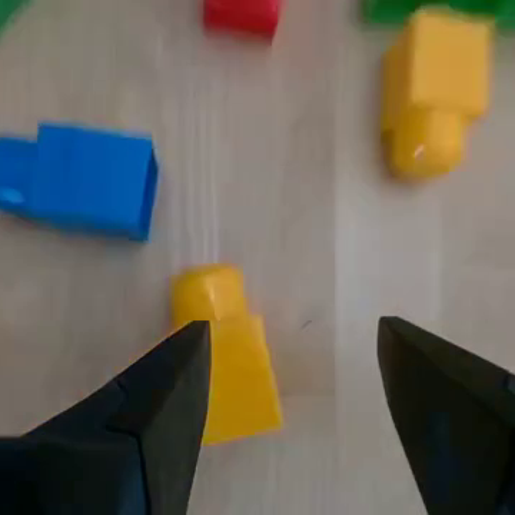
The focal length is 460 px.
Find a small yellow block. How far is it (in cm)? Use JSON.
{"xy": [438, 56], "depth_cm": 17.1}
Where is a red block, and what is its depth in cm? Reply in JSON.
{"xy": [248, 22], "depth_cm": 18.7}
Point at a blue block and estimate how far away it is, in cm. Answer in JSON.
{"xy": [73, 179], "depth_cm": 14.7}
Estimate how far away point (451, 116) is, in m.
0.169
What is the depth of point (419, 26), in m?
0.172
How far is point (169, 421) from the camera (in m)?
0.072
